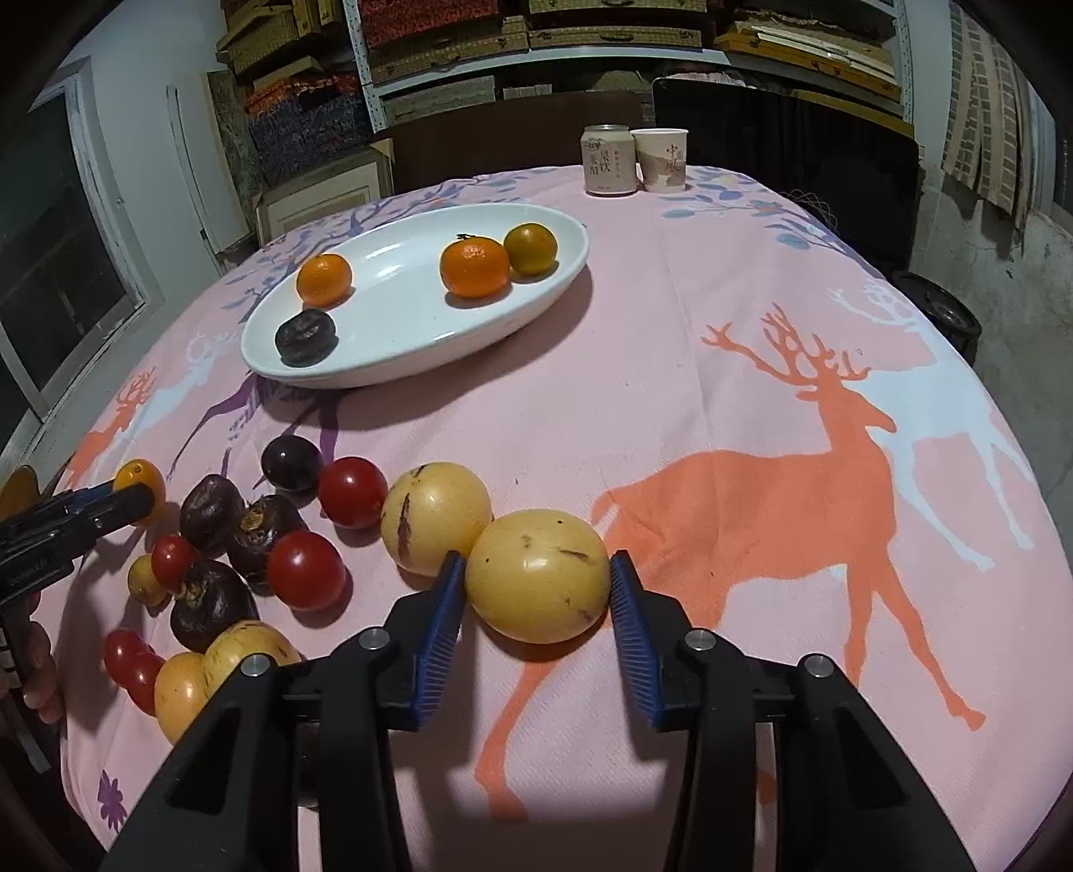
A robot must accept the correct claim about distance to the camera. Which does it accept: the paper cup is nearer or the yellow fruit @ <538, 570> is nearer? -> the yellow fruit is nearer
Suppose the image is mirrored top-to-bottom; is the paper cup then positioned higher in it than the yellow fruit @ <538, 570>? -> no
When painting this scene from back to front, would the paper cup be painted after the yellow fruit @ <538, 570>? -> no
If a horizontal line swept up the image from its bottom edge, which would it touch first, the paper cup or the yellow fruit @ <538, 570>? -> the yellow fruit
